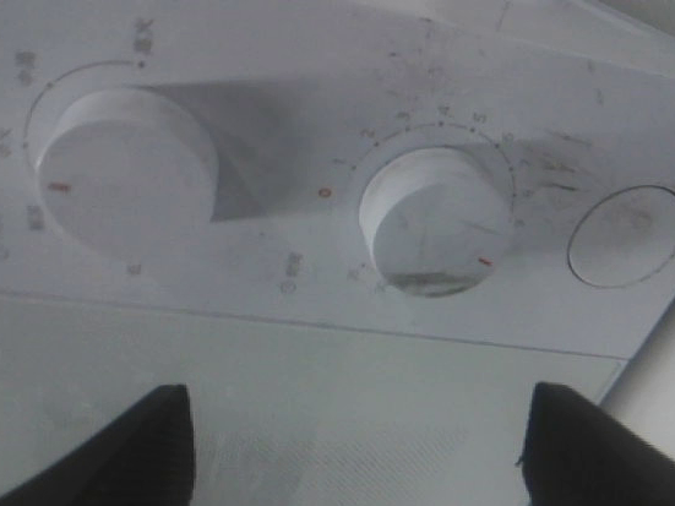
Prompt: A person facing the same way as the camera: which side of the numbered dial is the round button at pixel column 626, row 235 on for them, left or right?
Response: right

Prompt: In the camera image, which one lacks the other on its left side: the numbered dial or the round button at pixel column 626, row 235?
Response: the numbered dial

